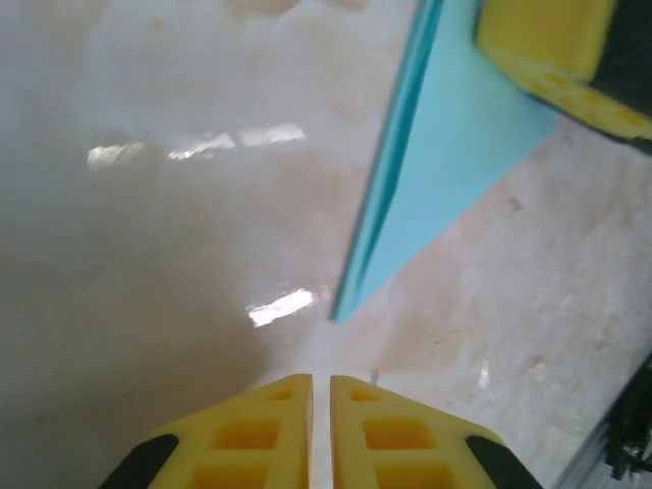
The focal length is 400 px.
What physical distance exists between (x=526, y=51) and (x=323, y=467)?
13.1 centimetres

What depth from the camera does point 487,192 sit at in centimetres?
15.2

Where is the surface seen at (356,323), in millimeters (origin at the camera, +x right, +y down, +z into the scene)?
(11, 22, 120)

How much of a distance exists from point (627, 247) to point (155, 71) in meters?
0.314

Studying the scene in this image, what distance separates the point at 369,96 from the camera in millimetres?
108

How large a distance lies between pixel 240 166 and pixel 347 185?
0.105ft

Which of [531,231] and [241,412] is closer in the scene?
[241,412]

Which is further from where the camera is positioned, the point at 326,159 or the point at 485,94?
the point at 485,94

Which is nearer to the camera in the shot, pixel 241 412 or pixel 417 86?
pixel 241 412

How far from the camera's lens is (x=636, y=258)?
0.289 m

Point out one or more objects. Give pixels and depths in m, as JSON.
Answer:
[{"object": "paper", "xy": [448, 153], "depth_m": 0.133}]

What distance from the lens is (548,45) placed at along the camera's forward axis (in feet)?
0.327

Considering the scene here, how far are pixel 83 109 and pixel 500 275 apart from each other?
15.8 cm

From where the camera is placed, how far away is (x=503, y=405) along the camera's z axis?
0.628 feet

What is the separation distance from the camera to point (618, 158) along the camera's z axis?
0.234 m

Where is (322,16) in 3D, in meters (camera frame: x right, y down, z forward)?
(0.001, -0.056, 0.096)

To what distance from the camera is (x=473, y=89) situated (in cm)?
13.5

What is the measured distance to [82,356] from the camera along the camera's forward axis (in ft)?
0.249
